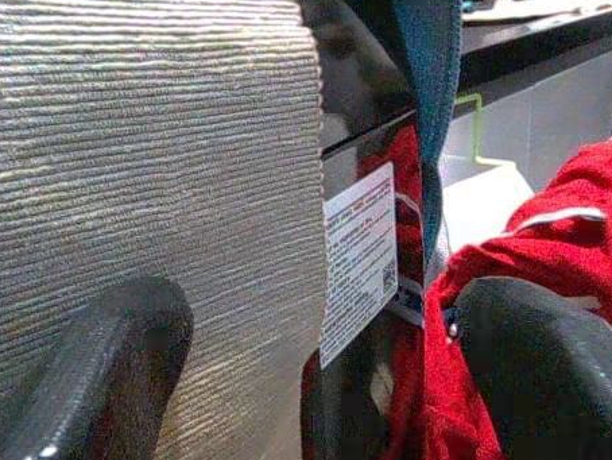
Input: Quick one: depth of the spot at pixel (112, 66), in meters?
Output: About 0.092 meters from the camera.
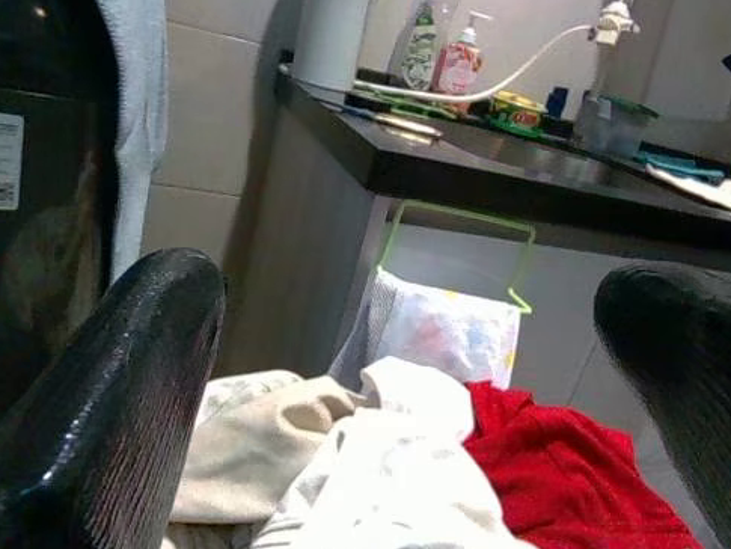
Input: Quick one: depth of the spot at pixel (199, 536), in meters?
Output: About 0.289 meters from the camera.
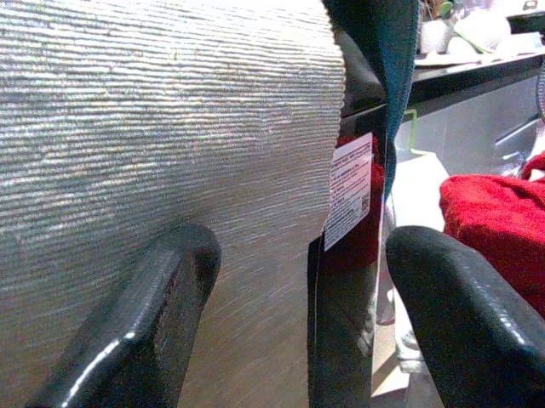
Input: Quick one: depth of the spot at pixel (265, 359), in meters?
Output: About 0.152 meters from the camera.
